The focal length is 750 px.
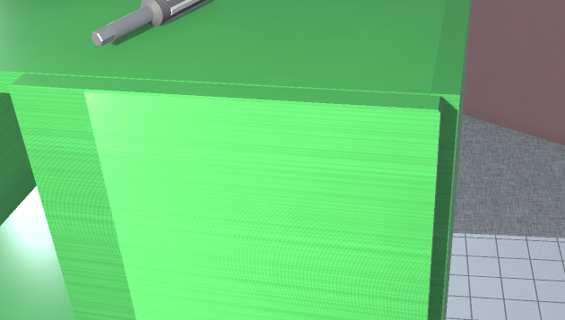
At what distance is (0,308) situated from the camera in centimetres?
60.7

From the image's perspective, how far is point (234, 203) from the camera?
14.48 inches

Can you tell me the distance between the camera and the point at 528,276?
1.00 metres

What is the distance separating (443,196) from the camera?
0.35 metres

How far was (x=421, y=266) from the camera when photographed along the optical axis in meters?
0.36

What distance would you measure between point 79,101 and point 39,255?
0.35m

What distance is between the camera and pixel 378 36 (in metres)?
0.38

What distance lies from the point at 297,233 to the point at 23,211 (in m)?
0.44

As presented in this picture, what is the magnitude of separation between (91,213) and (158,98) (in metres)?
0.09

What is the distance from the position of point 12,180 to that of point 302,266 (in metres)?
0.44

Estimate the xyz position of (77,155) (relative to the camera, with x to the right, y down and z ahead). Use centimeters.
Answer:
(-10.4, -0.2, 37.6)

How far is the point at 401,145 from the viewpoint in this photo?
1.074 feet

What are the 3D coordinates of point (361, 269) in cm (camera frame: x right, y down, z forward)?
(3.9, 5.4, 37.0)

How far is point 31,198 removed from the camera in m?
0.74
